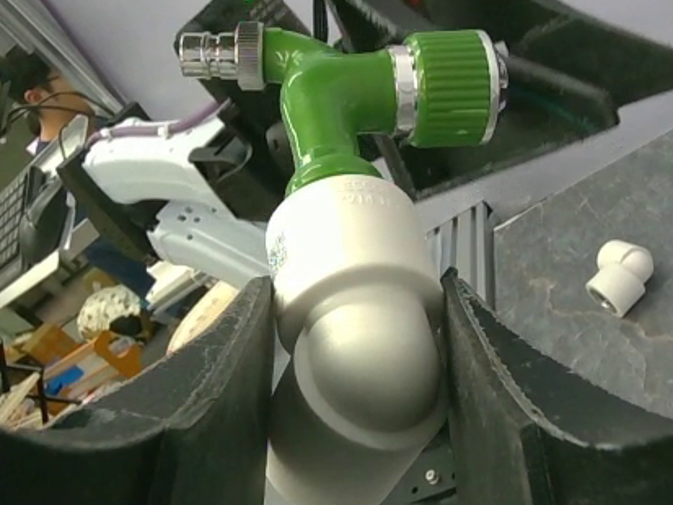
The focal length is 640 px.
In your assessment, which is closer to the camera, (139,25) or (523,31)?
(523,31)

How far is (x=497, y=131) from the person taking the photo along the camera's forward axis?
225mm

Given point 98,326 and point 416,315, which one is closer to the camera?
point 416,315

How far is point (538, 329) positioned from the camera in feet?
1.893

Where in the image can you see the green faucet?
[343, 95]

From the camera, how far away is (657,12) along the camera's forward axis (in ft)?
2.116

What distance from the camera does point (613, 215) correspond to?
0.613 m

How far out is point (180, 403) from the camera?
0.083 metres

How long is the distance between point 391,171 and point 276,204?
0.146 m

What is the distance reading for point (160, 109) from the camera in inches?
32.63

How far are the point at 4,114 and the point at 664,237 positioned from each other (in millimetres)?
755

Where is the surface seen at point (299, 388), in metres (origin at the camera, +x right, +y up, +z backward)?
(-0.007, -0.026, -0.126)

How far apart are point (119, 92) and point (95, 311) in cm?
372.9

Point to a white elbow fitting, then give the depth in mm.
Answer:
(351, 323), 126 mm

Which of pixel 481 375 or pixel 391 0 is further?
pixel 391 0

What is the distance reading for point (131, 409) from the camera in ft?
0.265

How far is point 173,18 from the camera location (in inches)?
29.55

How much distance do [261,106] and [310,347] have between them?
24.3 centimetres

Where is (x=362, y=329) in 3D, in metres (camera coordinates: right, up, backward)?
(0.005, -0.015, -0.125)
